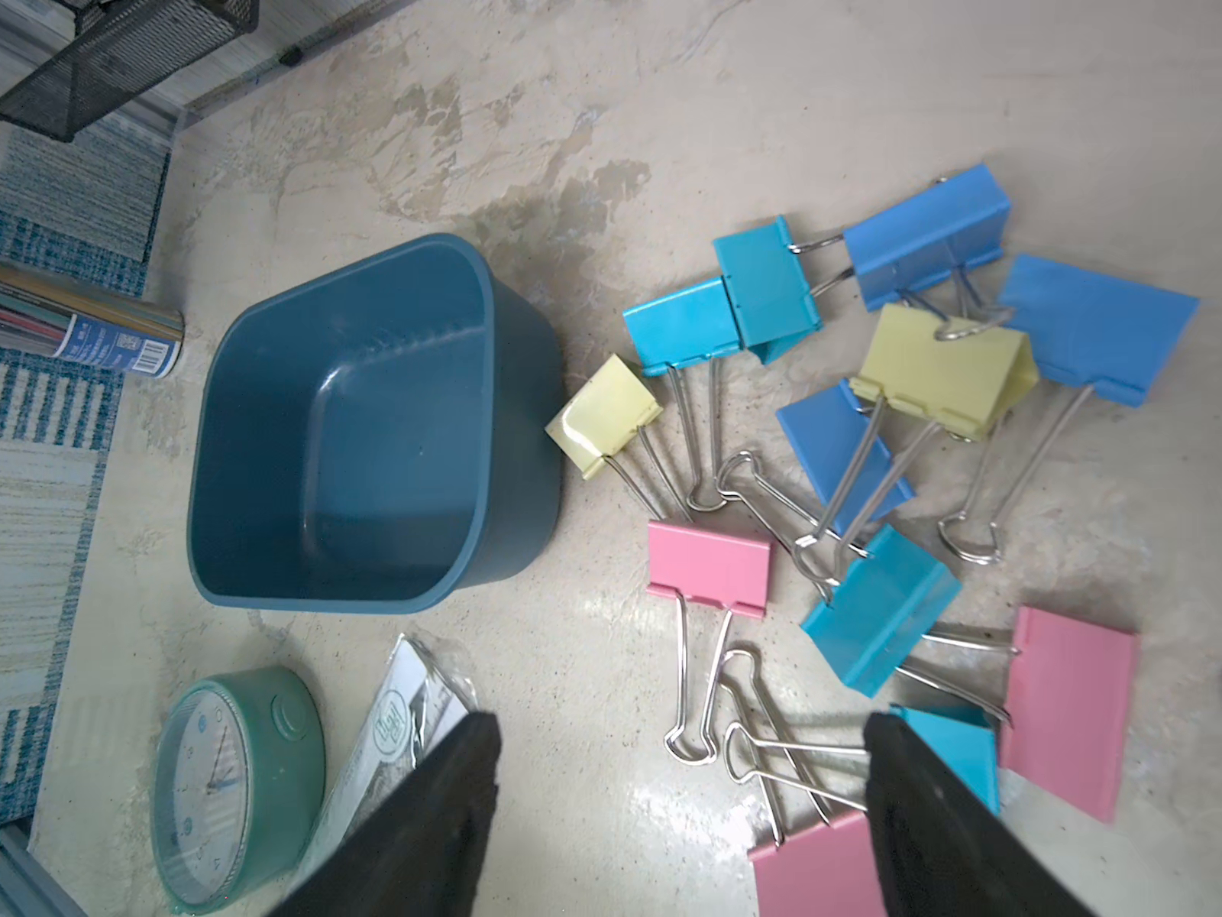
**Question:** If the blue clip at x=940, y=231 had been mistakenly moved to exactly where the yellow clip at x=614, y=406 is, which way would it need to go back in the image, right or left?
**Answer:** right

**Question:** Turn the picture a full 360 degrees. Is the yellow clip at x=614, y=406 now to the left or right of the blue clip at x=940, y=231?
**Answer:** left

